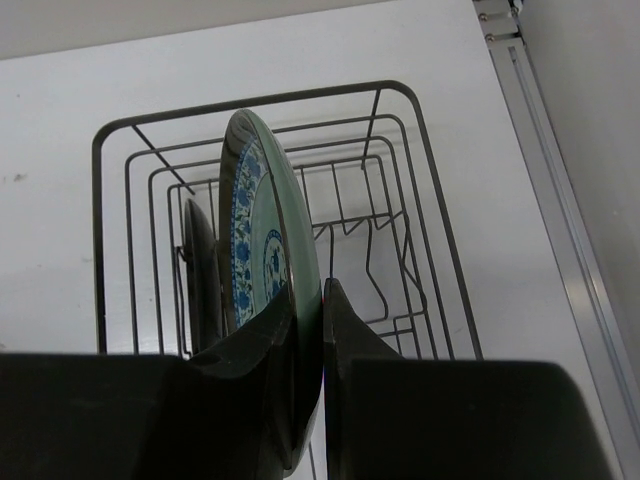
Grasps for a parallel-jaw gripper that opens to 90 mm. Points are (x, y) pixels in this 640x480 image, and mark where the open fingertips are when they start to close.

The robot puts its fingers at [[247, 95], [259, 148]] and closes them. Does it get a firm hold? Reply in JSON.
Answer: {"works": true}

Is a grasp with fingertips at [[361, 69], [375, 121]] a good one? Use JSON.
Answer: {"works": false, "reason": "off_balance"}

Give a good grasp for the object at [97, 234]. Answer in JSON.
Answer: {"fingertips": [[253, 148], [254, 95]]}

